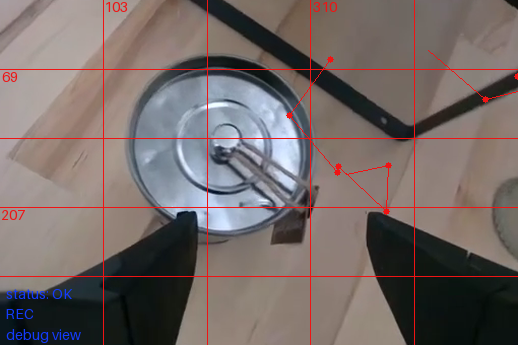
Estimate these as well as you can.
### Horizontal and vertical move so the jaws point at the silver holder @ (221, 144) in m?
0.02m left, then 0.02m up.

